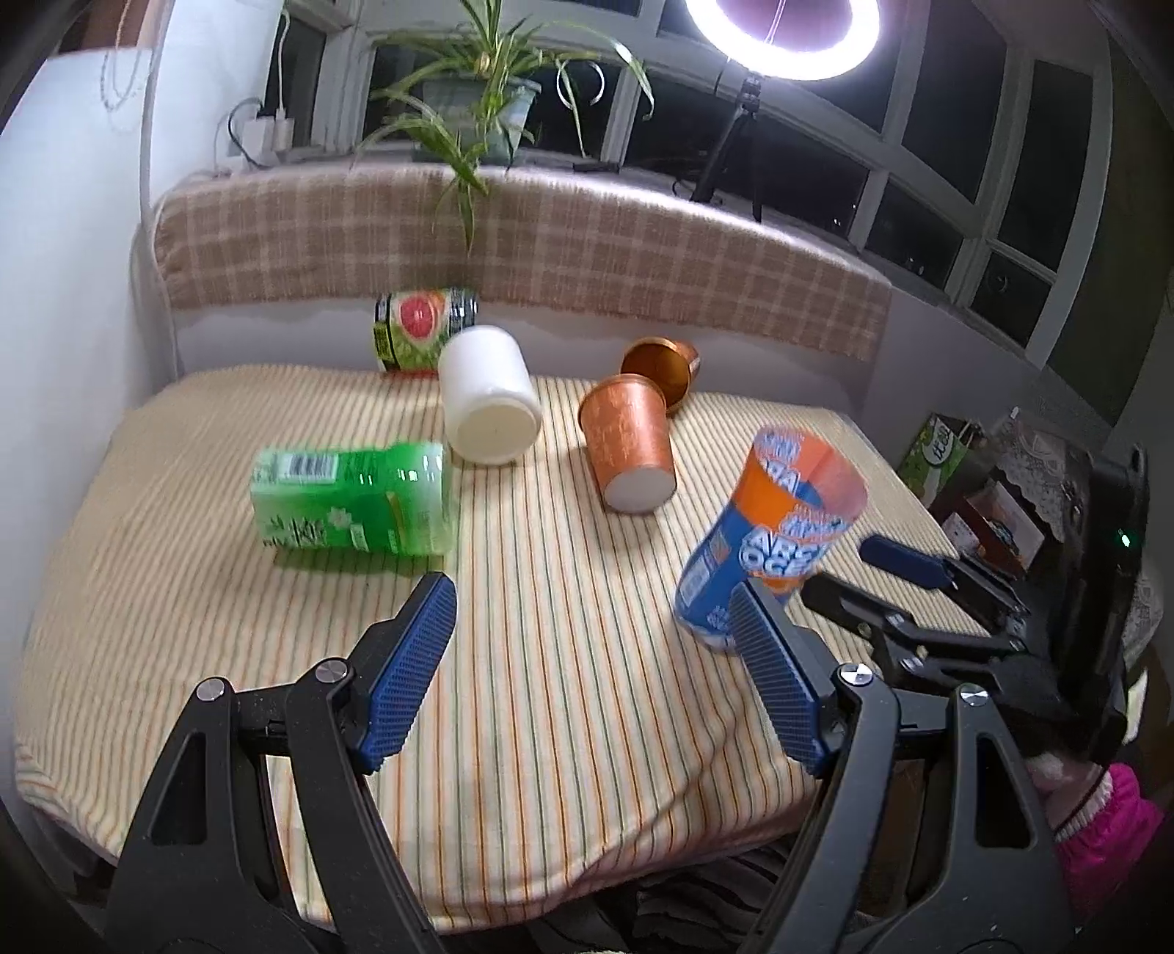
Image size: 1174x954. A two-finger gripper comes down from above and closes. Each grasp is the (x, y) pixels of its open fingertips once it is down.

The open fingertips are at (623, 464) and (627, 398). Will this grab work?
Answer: No

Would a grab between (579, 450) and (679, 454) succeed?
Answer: Yes

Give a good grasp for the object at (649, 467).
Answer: [[577, 439], [676, 450]]

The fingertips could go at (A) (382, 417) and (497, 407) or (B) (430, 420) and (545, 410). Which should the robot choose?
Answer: B

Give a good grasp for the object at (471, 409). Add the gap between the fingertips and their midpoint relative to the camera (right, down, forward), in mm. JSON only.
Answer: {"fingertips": [[426, 395], [537, 389]], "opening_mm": 88, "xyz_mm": [-80, -55, 336]}

